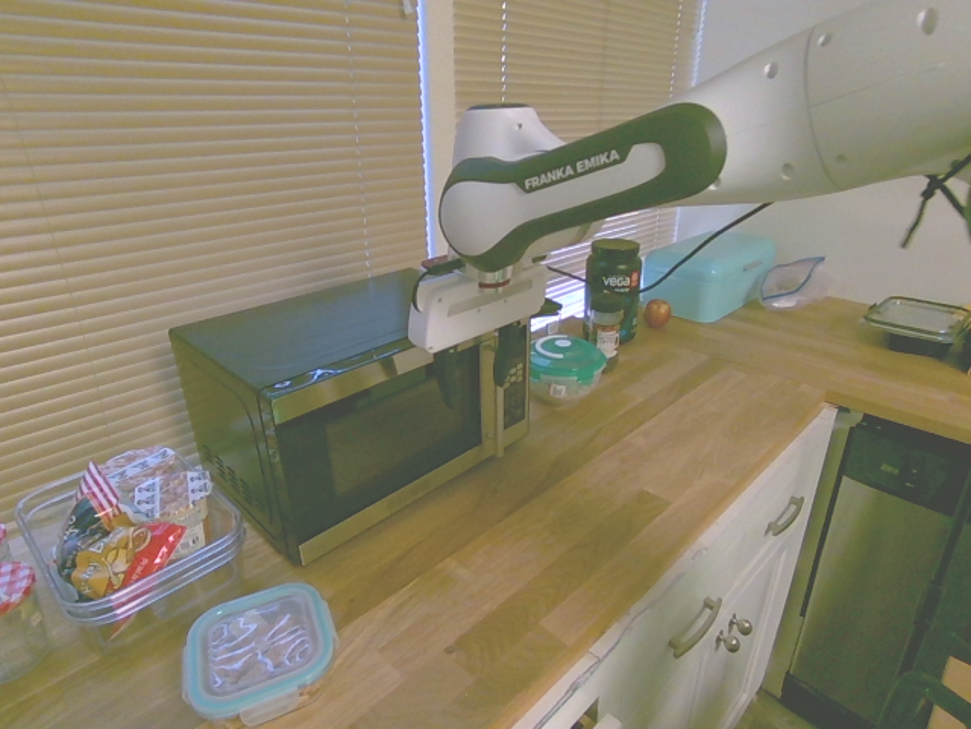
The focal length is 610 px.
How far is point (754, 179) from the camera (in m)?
0.418
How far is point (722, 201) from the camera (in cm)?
44.2
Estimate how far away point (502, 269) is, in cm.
67.4
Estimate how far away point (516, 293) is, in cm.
74.7
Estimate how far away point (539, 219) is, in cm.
48.9
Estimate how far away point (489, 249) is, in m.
0.527
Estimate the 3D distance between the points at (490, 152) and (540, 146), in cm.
5.2
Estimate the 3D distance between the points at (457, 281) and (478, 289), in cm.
3.6
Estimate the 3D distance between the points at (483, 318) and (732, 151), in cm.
36.6
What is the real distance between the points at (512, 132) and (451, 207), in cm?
12.7
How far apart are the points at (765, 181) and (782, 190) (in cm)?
1.6
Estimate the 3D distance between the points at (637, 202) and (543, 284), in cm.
33.1
